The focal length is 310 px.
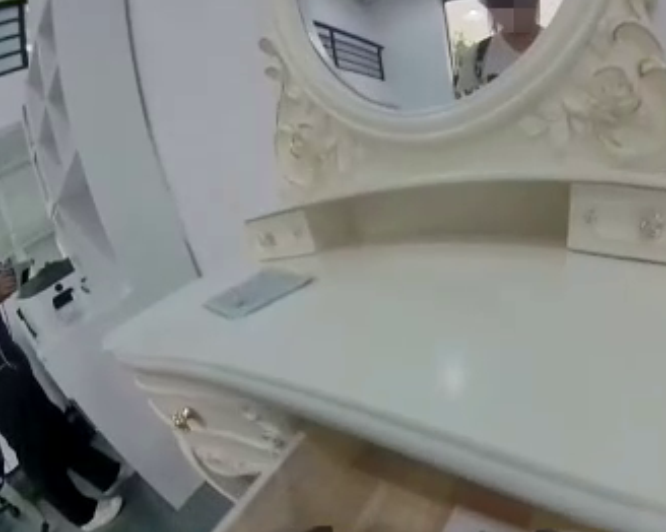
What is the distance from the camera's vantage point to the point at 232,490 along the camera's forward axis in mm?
601

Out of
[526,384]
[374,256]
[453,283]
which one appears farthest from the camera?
[374,256]

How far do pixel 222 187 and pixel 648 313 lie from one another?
3.247 feet

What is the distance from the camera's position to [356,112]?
53.4 cm

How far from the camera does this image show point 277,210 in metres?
0.553

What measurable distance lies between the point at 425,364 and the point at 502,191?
0.351 metres

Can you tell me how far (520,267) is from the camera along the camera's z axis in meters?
0.281

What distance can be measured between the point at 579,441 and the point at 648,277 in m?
0.235

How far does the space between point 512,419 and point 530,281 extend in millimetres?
179

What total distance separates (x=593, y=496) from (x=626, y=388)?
0.069 m

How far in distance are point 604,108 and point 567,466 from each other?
44.1 cm

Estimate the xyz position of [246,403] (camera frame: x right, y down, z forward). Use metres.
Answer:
(-0.088, 0.124, 0.281)

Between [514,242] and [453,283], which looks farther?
[514,242]

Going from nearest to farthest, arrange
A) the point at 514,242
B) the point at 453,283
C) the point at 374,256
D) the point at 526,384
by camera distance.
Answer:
the point at 526,384 < the point at 453,283 < the point at 514,242 < the point at 374,256

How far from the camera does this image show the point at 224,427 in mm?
352

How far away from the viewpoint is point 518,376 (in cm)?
13.4

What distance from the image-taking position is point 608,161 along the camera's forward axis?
12.38 inches

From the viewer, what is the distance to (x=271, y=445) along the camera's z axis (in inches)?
11.60

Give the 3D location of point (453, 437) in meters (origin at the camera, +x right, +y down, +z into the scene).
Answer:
(0.050, 0.073, 0.111)

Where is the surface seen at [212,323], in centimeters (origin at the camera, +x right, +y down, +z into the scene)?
(-14.1, 6.0, 36.2)

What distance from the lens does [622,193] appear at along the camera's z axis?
0.766ft

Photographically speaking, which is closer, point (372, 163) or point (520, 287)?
point (520, 287)

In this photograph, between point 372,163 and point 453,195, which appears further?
point 372,163
